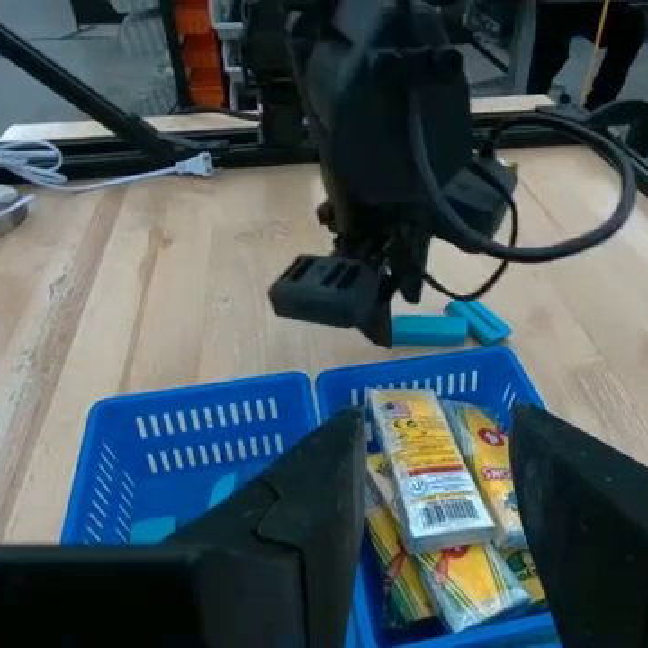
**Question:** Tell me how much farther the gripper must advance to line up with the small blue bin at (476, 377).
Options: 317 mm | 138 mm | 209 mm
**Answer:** 209 mm

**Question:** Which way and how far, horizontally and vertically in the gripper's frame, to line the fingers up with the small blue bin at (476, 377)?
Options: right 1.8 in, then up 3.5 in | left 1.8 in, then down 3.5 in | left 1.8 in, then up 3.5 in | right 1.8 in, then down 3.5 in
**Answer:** right 1.8 in, then down 3.5 in

